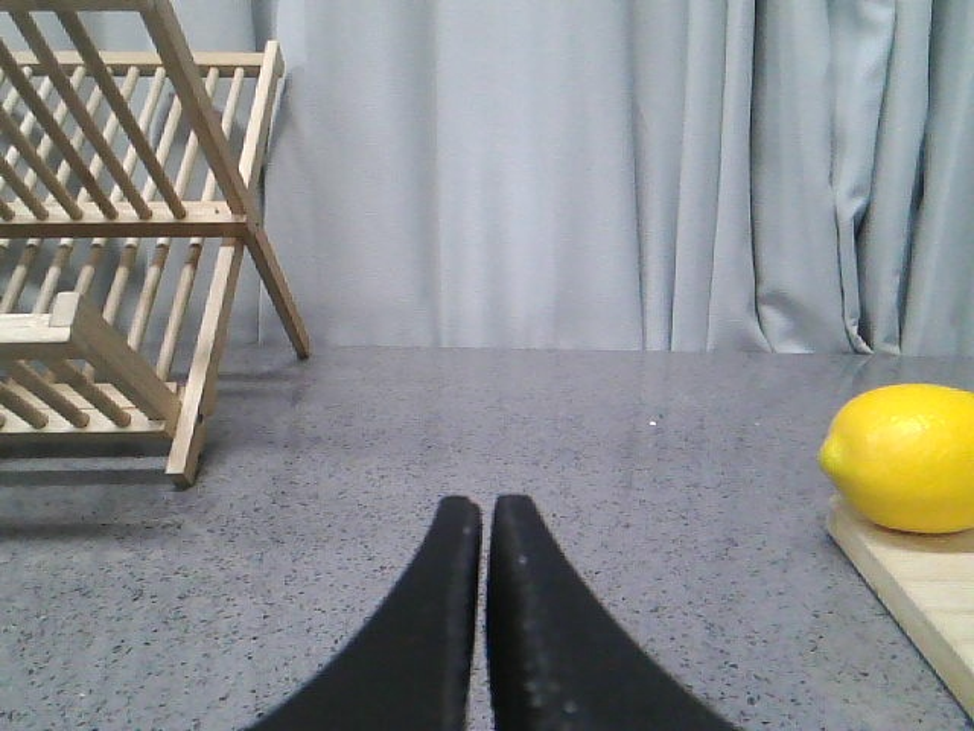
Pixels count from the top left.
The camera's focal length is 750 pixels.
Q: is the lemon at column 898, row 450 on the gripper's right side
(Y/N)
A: Y.
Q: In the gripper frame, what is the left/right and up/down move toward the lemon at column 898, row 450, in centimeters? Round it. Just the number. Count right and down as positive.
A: [17, 8]
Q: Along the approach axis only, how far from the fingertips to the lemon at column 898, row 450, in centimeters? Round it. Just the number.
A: 18
